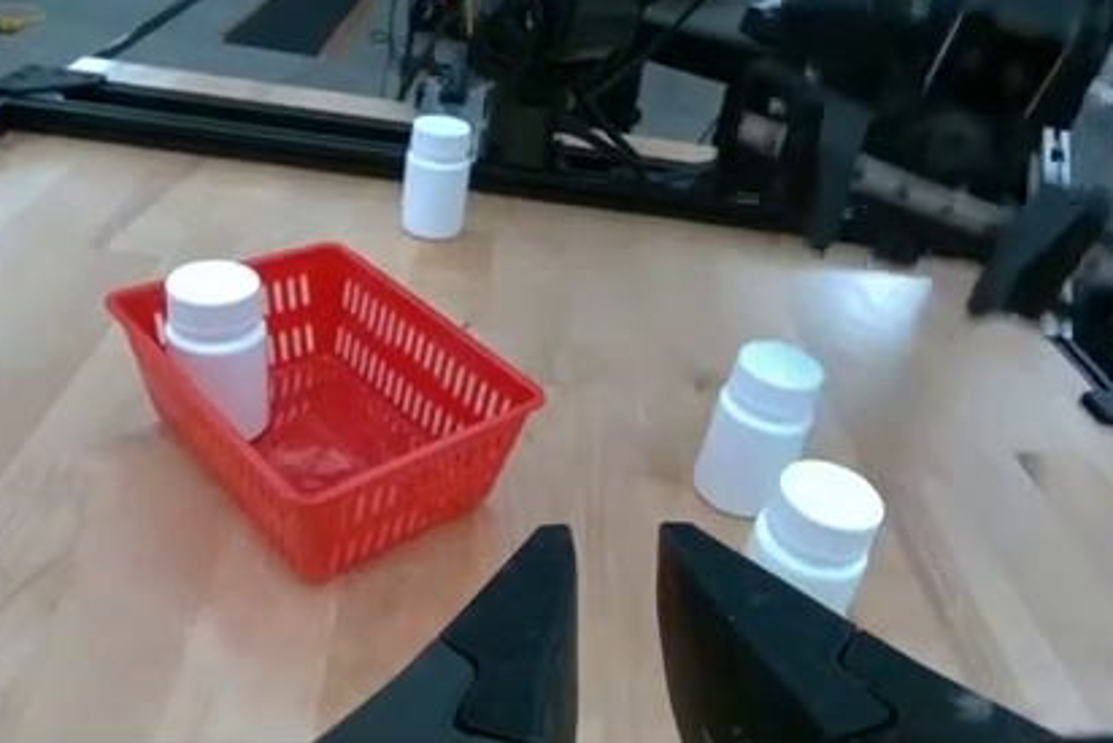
open gripper how much for the smooth round cap @ [212, 285] in cm? Roughly is fine. Number only.

3

distance from camera to the red basket @ [398, 401] in cm? Roughly is fine. Number only.

40

